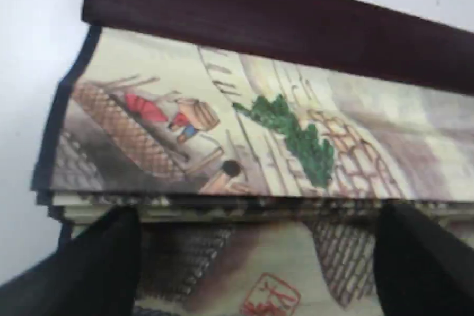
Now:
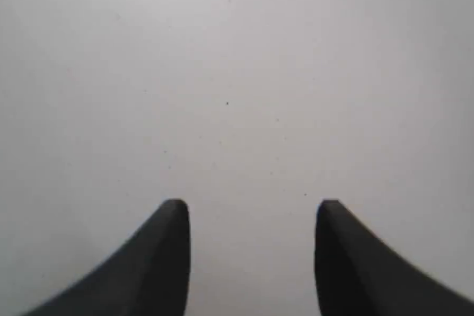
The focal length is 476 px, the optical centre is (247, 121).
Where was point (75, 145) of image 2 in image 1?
out of view
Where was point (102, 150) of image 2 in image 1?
out of view
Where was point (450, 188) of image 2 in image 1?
out of view
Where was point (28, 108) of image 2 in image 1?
out of view
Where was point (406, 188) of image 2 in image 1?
out of view
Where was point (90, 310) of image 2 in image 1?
on the gripper
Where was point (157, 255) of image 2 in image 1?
on the gripper
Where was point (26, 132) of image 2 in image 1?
out of view
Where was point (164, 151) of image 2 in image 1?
out of view
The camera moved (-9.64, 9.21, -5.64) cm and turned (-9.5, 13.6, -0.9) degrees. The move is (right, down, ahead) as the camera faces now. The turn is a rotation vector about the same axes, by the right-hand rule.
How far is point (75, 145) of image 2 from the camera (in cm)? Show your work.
Same point in image 1: out of view, so can't triangulate
Depth ≈ 17.2 cm
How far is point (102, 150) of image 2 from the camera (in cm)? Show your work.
Same point in image 1: out of view, so can't triangulate
Depth ≈ 17.5 cm
